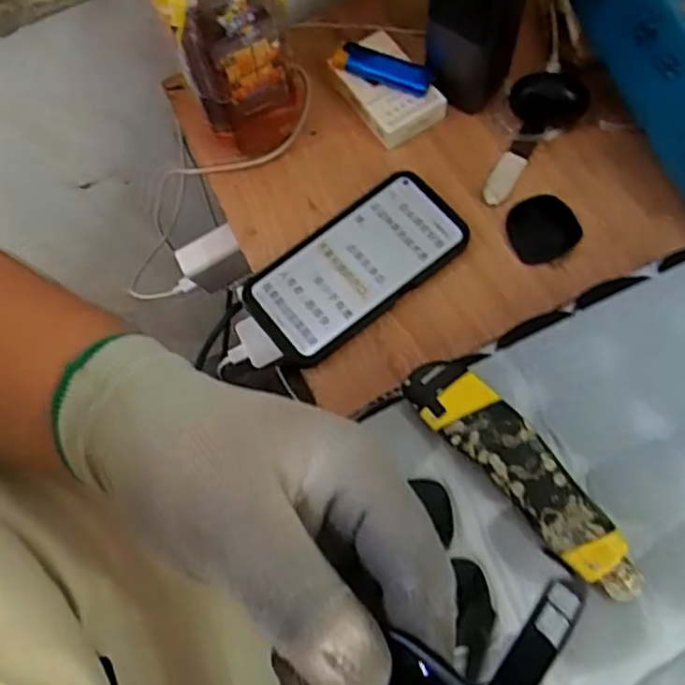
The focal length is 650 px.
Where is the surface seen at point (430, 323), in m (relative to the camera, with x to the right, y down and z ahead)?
(0.065, -0.014, 0.478)

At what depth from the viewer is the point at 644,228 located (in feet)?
1.605

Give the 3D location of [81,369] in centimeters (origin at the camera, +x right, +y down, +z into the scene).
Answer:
(-9.1, 0.9, 22.8)

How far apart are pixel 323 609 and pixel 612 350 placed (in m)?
0.274

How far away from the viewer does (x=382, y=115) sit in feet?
1.691

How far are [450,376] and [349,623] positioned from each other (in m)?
0.212

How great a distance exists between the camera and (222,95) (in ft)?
1.504

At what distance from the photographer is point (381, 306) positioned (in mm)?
474

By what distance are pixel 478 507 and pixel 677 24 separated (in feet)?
1.085

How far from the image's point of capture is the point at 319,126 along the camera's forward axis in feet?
1.782

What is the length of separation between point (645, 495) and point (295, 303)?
0.259 meters

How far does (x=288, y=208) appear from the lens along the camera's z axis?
0.512 m

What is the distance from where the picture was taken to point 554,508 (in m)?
0.346

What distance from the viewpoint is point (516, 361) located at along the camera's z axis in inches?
15.21

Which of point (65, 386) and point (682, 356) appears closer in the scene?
point (65, 386)

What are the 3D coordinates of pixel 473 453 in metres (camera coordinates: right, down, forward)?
(0.071, 0.061, 0.357)

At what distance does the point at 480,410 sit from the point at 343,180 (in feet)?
0.792

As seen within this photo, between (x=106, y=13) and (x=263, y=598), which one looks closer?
(x=263, y=598)

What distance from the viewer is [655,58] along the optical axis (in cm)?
44.0

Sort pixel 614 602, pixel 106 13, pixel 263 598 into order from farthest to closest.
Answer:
pixel 106 13 → pixel 614 602 → pixel 263 598

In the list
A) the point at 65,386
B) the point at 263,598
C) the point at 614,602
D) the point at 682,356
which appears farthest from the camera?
the point at 682,356

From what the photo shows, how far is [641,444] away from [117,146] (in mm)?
535

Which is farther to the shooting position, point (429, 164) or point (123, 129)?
point (123, 129)
